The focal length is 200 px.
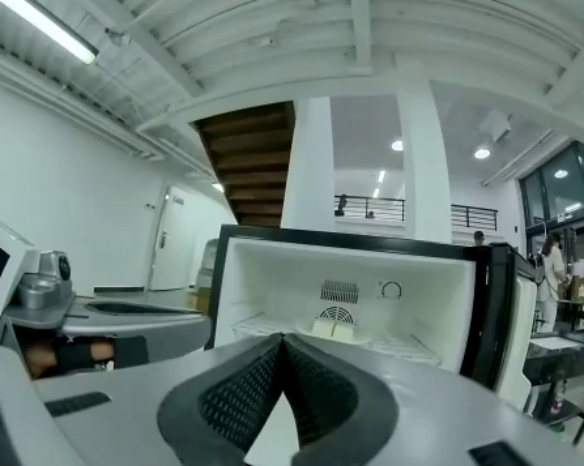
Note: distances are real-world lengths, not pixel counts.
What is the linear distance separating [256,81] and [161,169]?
257.1 centimetres

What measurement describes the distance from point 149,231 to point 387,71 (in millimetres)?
3905

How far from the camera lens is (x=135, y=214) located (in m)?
2.723

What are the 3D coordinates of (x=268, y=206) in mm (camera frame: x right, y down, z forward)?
(-350, -392, 2917)

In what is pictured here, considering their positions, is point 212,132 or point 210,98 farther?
point 212,132

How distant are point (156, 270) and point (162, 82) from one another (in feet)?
9.537

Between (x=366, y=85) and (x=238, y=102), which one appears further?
(x=238, y=102)

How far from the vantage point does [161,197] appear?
313.4cm

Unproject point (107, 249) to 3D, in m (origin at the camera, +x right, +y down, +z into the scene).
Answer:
(-2.827, 0.249, 2.330)

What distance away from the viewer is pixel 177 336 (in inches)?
4.28

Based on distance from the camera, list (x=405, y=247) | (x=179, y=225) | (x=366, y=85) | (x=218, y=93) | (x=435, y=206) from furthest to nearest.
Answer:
(x=179, y=225), (x=218, y=93), (x=366, y=85), (x=435, y=206), (x=405, y=247)

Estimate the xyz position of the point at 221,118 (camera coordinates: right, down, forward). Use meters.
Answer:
(-0.822, -1.370, 2.067)

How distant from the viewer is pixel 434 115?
101.9cm

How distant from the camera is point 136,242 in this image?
109.14 inches

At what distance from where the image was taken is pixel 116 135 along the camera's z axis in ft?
6.574

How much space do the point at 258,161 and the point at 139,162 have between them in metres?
2.158

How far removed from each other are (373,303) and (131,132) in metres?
3.372

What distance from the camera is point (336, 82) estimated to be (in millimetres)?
1387

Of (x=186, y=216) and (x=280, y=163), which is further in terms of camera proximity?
(x=186, y=216)

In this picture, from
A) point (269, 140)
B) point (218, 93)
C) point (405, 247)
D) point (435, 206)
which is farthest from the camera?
point (269, 140)

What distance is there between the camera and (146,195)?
113.35 inches

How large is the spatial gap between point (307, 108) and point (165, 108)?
1809mm

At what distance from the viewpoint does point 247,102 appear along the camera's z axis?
5.595 feet
